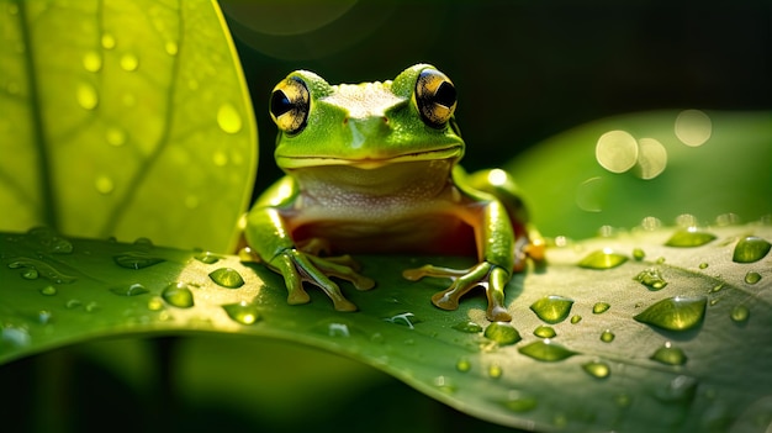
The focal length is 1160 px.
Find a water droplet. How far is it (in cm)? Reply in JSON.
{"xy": [675, 313], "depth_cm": 9.2}
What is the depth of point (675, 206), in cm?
14.3
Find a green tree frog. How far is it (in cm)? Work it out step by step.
Pixel: (381, 190)
Opposite edges: (275, 148), (539, 254)
Span in pixels = √((539 - 275)² + (254 - 148)²) = 284 px
Real span ≈ 2.8 cm
Distance = focal length · real span / span in pixels = 1160 · 2.8 / 284 = 11.4 cm
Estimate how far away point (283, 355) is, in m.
0.130
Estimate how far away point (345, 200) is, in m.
0.119
